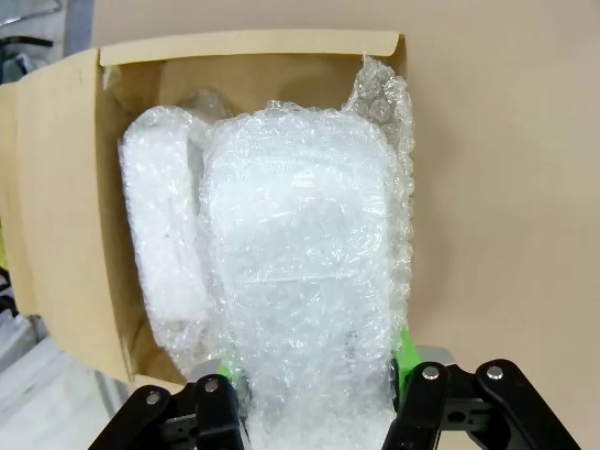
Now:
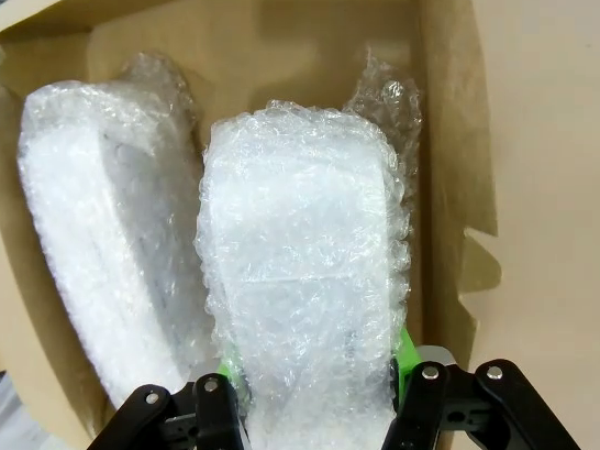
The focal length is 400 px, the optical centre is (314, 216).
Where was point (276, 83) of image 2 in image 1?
hidden
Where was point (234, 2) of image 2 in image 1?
[273, 64]
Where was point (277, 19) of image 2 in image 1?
[300, 80]
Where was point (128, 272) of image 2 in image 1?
[190, 230]
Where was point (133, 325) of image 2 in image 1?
[186, 266]
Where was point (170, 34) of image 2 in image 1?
[226, 78]
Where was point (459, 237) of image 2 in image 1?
hidden
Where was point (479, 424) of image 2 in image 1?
on the gripper
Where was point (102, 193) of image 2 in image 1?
[183, 178]
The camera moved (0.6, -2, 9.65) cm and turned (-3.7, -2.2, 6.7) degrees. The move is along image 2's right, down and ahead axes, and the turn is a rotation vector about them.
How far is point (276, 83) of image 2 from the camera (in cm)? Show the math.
Same point in image 1: hidden, so can't triangulate
Depth by eye ≈ 18.7 cm
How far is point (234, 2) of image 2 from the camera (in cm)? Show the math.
Same point in image 1: (273, 64)
Lens distortion: too large to triangulate
Depth by eye ≈ 17.5 cm
